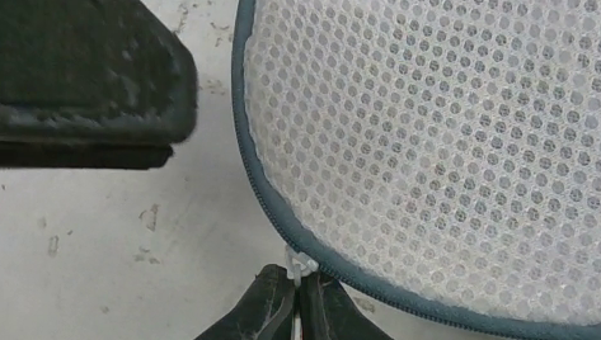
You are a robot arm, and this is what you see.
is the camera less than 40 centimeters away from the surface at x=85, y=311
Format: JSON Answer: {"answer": true}
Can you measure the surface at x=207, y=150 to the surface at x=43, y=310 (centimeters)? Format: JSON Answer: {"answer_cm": 12.1}
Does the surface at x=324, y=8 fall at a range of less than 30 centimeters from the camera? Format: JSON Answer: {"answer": true}
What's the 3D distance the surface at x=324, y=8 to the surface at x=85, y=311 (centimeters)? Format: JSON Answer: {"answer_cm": 21.0}
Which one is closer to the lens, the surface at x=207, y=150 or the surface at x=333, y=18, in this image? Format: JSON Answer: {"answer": "surface at x=333, y=18"}
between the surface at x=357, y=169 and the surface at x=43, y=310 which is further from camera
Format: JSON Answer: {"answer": "surface at x=43, y=310"}
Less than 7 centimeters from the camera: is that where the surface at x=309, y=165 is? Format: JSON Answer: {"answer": false}
